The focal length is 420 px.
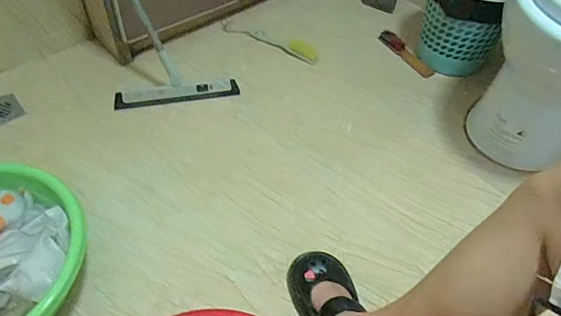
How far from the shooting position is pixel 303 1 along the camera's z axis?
50.59 inches

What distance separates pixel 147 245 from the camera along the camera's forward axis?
810 millimetres

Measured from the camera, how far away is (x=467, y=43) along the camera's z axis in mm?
1083

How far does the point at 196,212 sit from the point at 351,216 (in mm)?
321

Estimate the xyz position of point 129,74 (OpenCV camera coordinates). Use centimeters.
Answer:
(-39.5, -21.8, 110.3)

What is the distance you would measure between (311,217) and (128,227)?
36.7cm

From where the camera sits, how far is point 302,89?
3.597 feet

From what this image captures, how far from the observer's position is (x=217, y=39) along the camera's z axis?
1.214 meters

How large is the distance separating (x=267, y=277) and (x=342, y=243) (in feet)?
0.544

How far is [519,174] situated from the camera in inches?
38.30

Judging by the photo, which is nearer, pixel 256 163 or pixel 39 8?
pixel 256 163

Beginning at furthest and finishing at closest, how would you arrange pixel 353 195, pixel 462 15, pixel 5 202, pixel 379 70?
1. pixel 379 70
2. pixel 462 15
3. pixel 353 195
4. pixel 5 202

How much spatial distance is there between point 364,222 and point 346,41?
0.585 metres

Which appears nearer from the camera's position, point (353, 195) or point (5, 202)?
point (5, 202)

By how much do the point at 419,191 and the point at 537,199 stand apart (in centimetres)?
48.6

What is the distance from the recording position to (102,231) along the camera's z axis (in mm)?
819

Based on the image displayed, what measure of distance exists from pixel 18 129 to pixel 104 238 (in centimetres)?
39.5

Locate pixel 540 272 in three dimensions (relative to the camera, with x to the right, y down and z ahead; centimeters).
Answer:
(26.5, 11.6, 43.0)

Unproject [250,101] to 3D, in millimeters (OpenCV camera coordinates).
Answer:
(-77, -146, 1077)

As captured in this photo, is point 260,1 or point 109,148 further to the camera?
point 260,1

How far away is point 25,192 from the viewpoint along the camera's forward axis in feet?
2.502

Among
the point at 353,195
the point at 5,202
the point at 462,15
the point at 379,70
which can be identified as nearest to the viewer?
the point at 5,202

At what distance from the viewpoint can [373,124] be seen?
105.4 centimetres
